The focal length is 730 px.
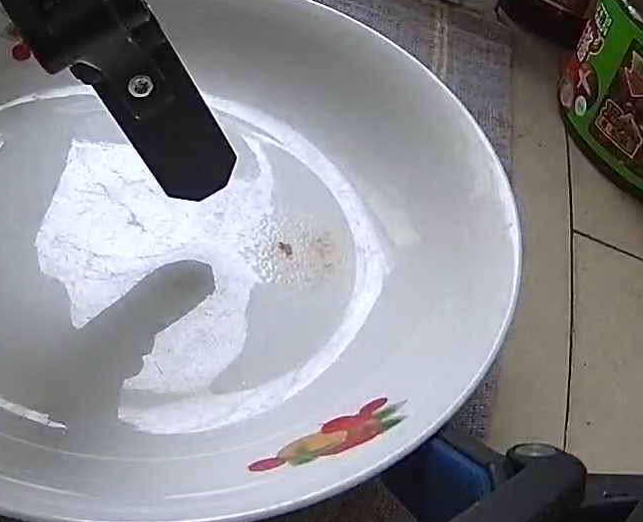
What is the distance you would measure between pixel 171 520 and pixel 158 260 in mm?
80

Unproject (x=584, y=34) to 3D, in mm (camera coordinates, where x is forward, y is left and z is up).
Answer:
(282, -111, 89)

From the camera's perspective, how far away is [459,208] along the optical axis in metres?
0.166

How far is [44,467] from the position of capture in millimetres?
116

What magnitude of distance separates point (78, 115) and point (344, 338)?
0.298 ft

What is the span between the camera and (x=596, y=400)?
0.204 metres

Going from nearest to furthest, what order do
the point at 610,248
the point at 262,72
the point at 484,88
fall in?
the point at 262,72 < the point at 610,248 < the point at 484,88

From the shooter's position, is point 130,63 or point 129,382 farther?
point 129,382

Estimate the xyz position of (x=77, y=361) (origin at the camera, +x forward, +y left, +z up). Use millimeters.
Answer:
(143, 48, -21)

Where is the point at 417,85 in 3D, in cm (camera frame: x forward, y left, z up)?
(18.3, -2.5, 4.3)

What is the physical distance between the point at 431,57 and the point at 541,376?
0.148m

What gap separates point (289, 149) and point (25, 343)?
87 millimetres

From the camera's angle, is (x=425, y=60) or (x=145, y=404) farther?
(x=425, y=60)

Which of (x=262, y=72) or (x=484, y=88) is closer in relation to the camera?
(x=262, y=72)

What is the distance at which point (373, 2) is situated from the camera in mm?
316

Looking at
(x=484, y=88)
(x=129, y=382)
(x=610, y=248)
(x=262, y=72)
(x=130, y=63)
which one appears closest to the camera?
(x=130, y=63)

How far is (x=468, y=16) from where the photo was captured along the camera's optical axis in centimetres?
32.4

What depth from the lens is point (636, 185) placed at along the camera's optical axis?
0.886ft

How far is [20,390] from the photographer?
13.4 centimetres

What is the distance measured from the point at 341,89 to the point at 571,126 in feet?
0.465

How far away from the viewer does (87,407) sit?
0.448 ft

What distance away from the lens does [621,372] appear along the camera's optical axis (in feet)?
0.701

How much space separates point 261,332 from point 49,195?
60 millimetres
